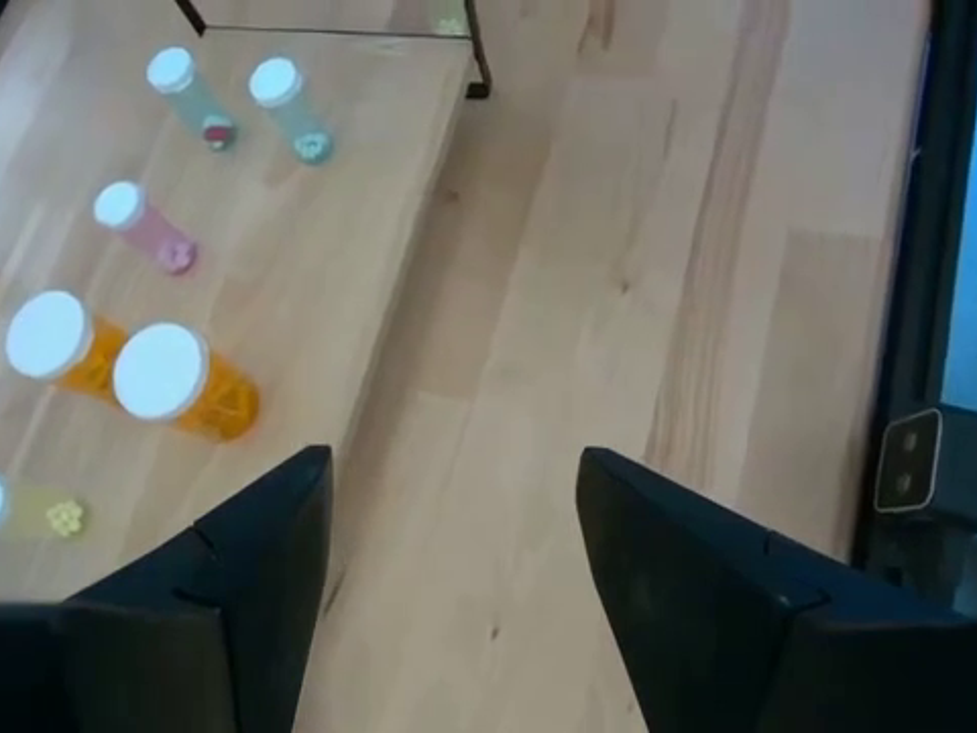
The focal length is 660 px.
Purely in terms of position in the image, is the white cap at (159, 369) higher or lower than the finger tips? higher
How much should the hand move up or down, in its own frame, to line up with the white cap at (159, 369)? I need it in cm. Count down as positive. 4.5
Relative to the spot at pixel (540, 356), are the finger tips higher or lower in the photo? lower
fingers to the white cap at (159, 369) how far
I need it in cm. 22.2
